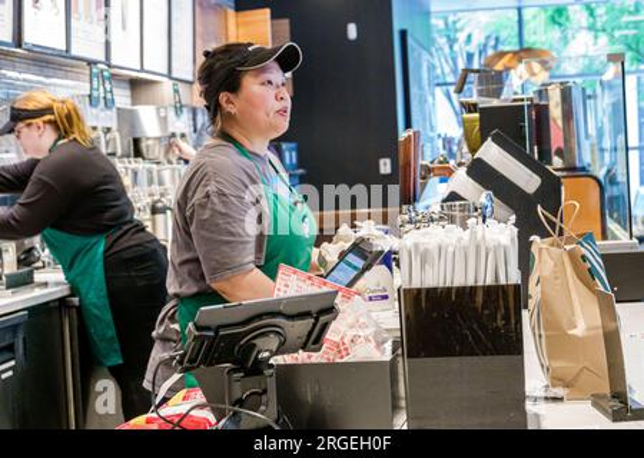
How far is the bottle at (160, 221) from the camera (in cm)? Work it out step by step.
Edge pixels: (160, 198), (162, 242)
Real size ≈ 23.2 cm
Size in the image = √((162 - 160)² + (242 - 198)²) = 44 px
Focal length ≈ 970 px
Distance from the camera = focal length × real size / size in the image = 970 × 23.2 / 44 = 511.5 cm
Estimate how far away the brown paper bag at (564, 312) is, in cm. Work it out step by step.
Edge pixels: (565, 201), (584, 400)
Real size ≈ 36.4 cm
Size in the image = √((584 - 565)² + (400 - 201)²) = 200 px
Distance from the camera = focal length × real size / size in the image = 970 × 36.4 / 200 = 176.5 cm
